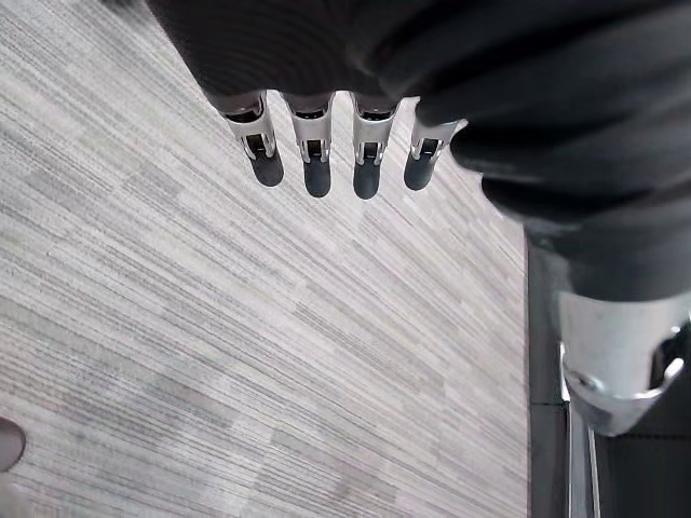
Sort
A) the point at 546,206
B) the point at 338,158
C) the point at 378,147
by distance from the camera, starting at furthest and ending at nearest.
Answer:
the point at 338,158, the point at 378,147, the point at 546,206

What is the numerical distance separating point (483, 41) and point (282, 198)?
0.709 metres

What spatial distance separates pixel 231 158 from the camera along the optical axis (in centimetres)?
67.4

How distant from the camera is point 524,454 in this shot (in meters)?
1.063

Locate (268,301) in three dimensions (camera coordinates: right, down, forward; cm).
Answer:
(-17.2, 6.6, 64.1)

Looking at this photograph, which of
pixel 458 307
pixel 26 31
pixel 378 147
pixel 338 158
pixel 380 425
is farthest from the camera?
pixel 458 307

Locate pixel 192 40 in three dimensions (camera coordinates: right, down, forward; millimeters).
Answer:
(-35, -49, 70)

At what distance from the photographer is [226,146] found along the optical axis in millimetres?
672

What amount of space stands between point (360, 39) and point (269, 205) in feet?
2.195

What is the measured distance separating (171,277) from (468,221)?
1020 millimetres

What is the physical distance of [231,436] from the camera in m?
0.533

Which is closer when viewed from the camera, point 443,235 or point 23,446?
point 23,446

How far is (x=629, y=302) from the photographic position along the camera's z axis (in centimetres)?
8.7

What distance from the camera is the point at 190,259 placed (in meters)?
0.571

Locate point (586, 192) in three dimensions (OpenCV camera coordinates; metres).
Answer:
(0.048, -0.016, 0.069)

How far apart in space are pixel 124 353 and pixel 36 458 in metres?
0.149

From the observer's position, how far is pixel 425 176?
160mm

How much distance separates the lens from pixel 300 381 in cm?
64.0

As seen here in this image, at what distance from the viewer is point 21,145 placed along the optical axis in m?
0.467

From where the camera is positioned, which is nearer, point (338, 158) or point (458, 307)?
point (338, 158)

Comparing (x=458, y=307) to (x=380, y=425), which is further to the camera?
(x=458, y=307)

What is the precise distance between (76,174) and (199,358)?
1.122ft

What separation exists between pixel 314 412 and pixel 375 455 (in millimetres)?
189
